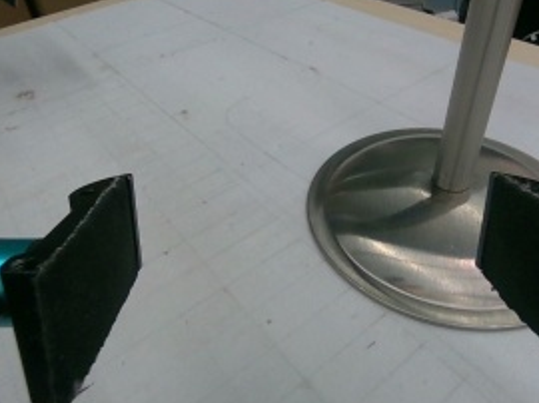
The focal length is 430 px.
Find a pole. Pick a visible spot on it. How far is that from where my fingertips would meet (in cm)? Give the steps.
Where the fingertips would meet: at (296, 214), depth: about 11.2 cm
Pole: at (480, 62), depth: about 18.1 cm
Forward = object depth - fingertip depth = 18.1 - 11.2 = 6.9 cm
Right of the fingertips: about 8.3 cm
Down from the fingertips: about -5.8 cm
Distance = sqrt(forward^2 + right^2 + down^2) = sqrt(6.9^2 + 8.3^2 + (-5.8)^2) = 12.3 cm
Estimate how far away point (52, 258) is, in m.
0.07
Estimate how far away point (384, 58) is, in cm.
36.8
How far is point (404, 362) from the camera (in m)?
0.17
